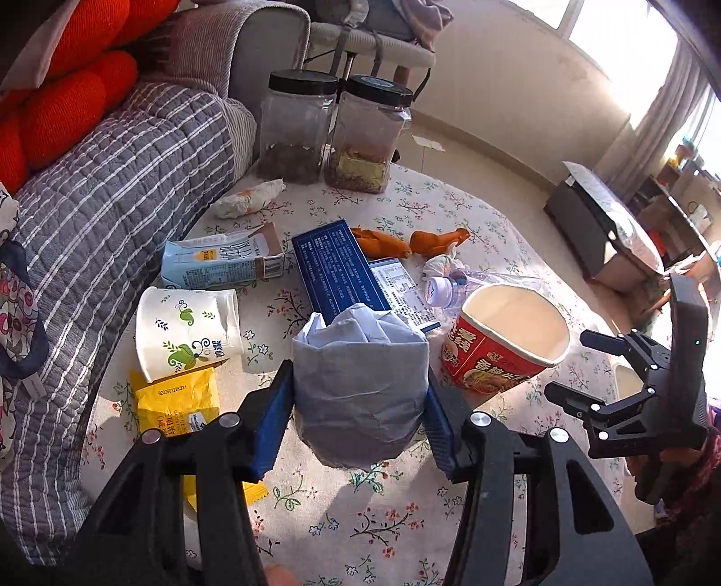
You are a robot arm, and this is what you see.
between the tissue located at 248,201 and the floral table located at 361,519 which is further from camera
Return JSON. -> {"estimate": "tissue"}
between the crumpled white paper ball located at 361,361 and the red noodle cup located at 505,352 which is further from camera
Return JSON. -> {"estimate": "red noodle cup"}
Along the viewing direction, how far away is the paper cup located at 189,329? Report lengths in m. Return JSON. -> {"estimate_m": 0.172}
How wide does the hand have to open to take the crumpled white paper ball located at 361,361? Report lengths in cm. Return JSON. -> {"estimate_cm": 5.0}
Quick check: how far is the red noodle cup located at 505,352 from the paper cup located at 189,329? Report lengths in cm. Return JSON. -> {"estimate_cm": 23.6}
